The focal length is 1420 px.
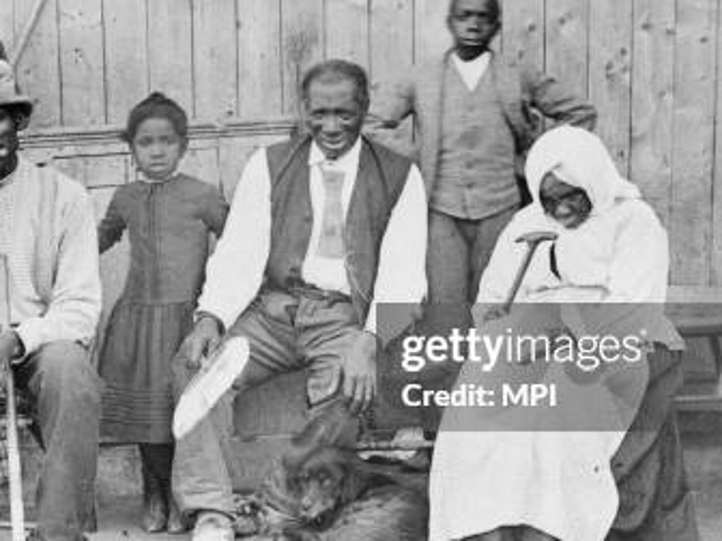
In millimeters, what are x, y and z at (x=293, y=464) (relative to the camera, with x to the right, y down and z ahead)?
(-170, 488, 3576)

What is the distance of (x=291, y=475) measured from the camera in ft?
11.7

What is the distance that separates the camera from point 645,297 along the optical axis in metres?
3.57

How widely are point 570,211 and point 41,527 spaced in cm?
151

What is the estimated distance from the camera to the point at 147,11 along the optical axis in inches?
176

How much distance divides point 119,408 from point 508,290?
1084mm

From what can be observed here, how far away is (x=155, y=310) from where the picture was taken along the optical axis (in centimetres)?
387

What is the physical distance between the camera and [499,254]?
3.70 metres

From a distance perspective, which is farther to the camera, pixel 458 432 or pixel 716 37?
pixel 716 37

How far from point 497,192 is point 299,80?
2.52ft

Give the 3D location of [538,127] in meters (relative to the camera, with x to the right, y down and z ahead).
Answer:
(0.54, -0.44, 4.37)

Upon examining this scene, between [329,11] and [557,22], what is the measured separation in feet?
2.33

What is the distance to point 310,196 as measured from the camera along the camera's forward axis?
12.8 ft

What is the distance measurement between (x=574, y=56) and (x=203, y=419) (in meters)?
1.70

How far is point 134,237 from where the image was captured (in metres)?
3.96

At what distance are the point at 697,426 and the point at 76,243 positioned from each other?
203 centimetres

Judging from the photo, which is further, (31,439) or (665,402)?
(31,439)

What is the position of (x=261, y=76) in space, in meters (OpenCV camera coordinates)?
(-0.32, -0.62, 4.50)

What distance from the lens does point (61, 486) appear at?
11.0 ft

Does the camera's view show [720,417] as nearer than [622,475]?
No

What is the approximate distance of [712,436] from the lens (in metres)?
4.45
